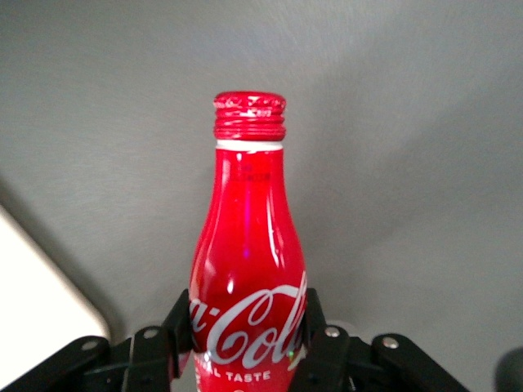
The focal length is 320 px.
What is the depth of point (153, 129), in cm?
20.5
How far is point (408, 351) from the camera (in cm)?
9.4
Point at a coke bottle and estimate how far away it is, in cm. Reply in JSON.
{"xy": [248, 286], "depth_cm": 11.2}
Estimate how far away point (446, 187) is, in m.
0.21
